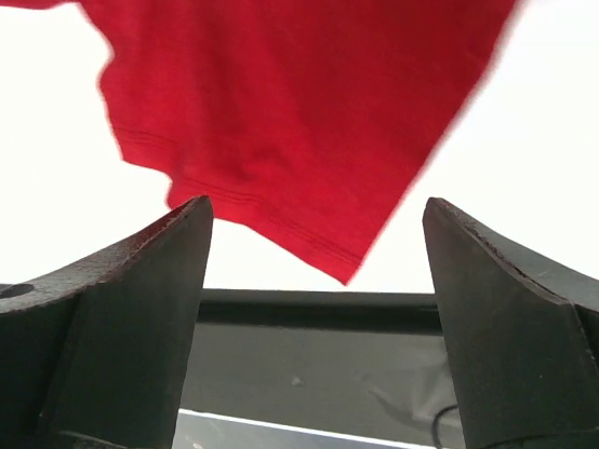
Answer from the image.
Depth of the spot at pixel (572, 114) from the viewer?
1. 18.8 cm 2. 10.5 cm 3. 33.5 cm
1

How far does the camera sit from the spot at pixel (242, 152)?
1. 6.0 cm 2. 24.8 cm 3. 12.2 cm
2

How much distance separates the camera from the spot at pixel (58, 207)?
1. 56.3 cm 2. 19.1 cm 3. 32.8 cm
3

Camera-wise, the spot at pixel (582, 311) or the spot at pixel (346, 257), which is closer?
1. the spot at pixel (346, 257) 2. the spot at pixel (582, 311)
2

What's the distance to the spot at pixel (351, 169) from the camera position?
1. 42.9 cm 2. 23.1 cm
2

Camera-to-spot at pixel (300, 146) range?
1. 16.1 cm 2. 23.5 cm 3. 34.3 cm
2

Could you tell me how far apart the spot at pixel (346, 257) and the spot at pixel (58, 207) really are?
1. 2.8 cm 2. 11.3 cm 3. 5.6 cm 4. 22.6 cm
4

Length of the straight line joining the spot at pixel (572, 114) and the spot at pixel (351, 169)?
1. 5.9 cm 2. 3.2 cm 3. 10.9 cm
3

